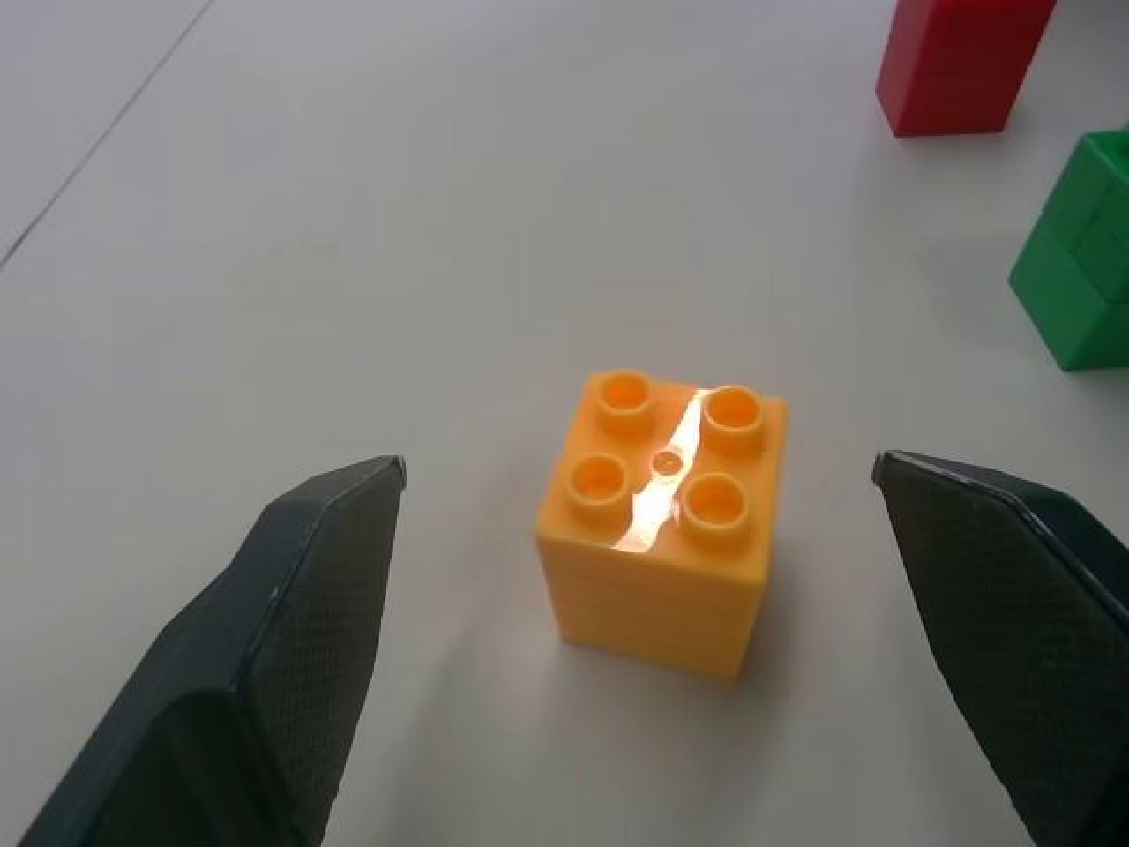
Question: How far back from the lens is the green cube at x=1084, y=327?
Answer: 0.142 meters.

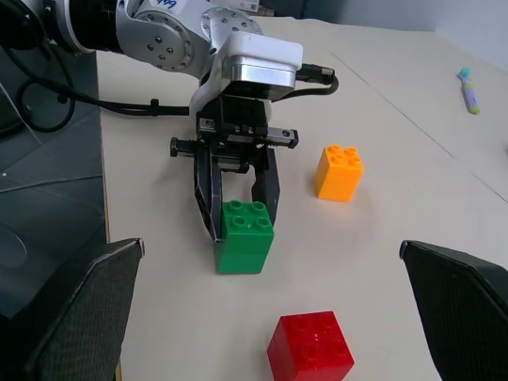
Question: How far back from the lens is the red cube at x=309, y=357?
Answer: 0.178 meters.

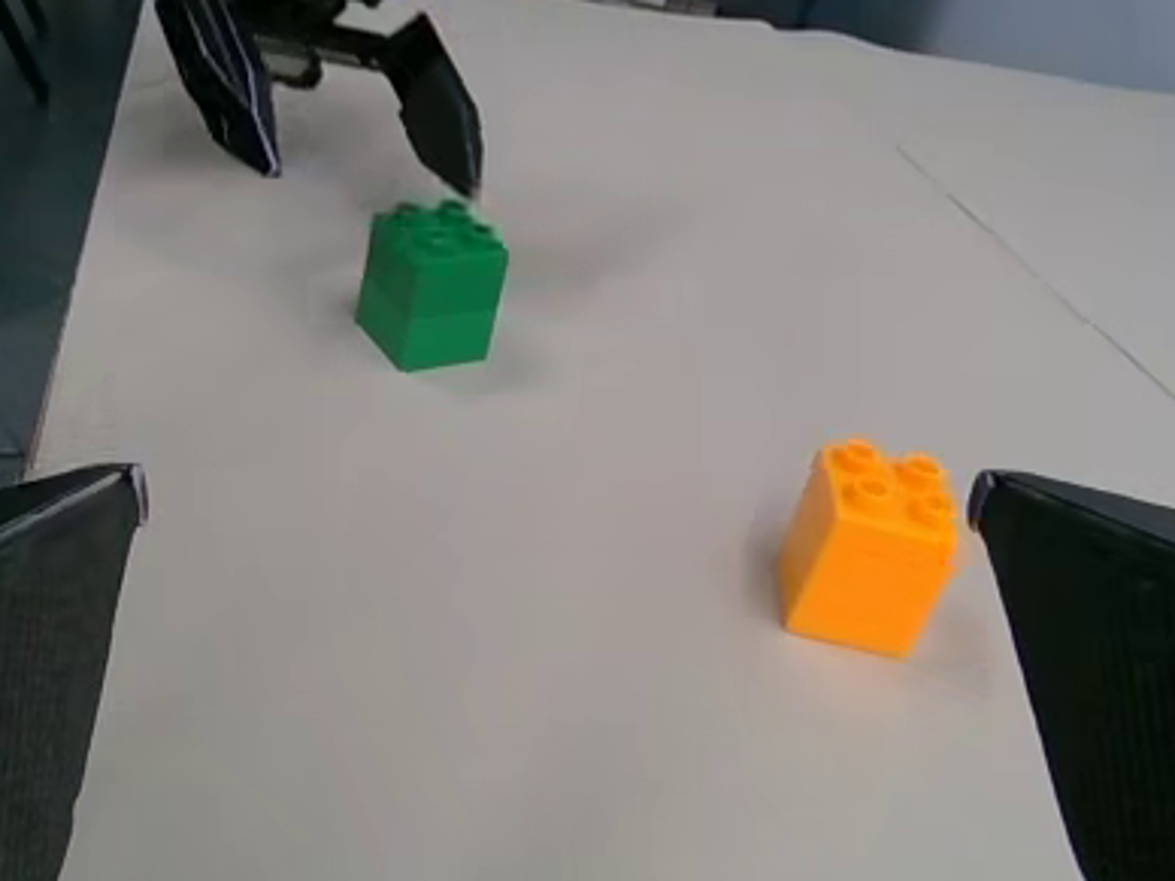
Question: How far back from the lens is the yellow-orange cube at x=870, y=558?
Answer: 0.273 meters.

